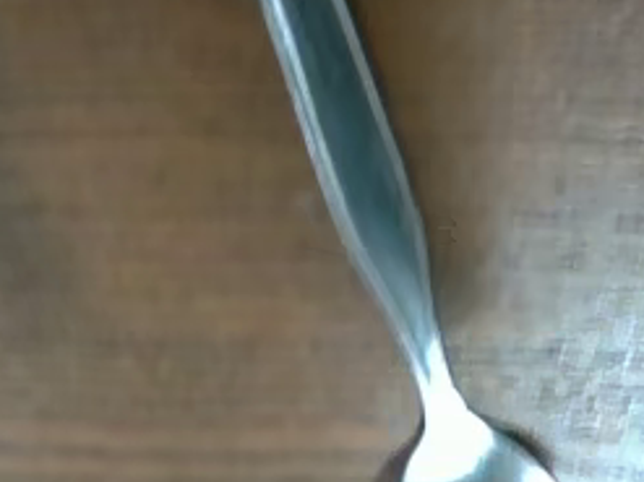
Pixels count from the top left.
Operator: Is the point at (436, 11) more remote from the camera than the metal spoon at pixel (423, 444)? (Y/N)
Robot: N
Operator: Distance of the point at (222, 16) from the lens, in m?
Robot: approx. 0.096 m
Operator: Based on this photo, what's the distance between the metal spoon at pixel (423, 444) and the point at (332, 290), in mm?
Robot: approx. 28 mm
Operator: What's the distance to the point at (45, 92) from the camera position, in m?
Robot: approx. 0.101 m
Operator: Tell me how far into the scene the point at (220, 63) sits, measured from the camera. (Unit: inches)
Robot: approx. 3.9 in
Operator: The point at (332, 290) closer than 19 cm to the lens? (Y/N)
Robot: Y
